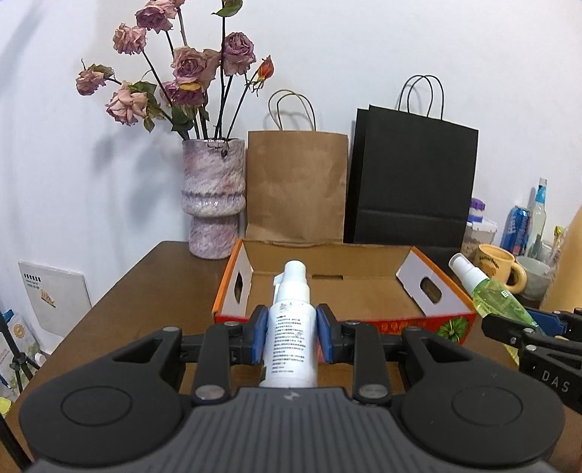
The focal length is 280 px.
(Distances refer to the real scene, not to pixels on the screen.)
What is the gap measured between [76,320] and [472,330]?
1.173m

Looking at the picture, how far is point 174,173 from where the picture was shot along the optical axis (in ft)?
2.022

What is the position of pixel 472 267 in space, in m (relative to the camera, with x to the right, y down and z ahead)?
(0.163, 0.027, 0.211)

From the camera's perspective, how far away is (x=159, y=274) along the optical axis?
0.480 meters

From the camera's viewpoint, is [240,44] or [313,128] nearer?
[240,44]

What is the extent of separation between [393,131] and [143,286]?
535 mm

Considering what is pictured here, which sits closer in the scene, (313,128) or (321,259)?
(321,259)

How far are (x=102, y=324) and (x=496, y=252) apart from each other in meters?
0.786

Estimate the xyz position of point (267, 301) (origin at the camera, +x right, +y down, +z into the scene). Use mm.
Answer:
(-37, 102, 427)

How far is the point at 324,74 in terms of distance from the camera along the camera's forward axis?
53.5cm

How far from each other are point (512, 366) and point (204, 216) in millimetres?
585

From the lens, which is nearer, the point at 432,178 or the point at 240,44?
the point at 240,44

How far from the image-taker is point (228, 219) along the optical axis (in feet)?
1.809

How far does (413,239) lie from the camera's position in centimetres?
53.4

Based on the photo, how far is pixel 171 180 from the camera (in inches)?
24.47

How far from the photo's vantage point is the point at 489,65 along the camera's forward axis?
489 millimetres

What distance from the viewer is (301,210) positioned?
1.846ft
